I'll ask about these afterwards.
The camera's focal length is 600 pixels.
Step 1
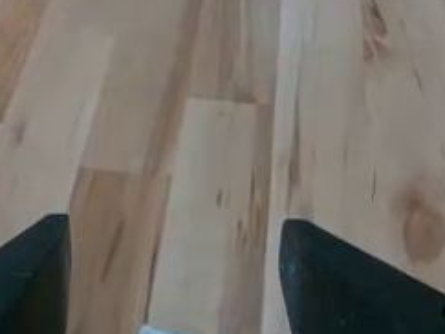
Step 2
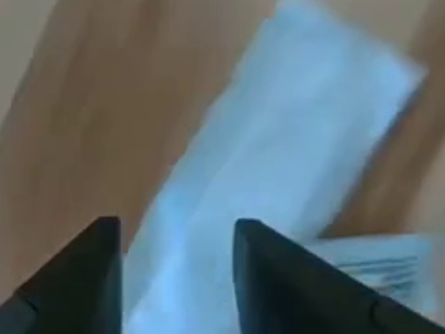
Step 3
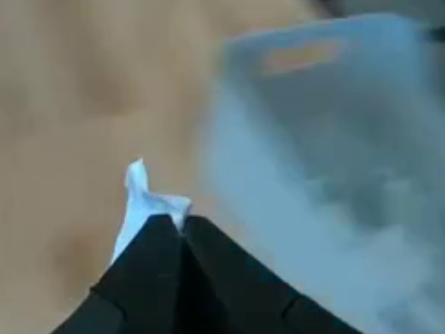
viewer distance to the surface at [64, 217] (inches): 12.3
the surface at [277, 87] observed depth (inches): 14.3
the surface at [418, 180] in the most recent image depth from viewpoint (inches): 15.0
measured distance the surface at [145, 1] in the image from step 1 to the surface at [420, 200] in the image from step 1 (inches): 7.2
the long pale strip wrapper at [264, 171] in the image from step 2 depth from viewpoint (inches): 5.0
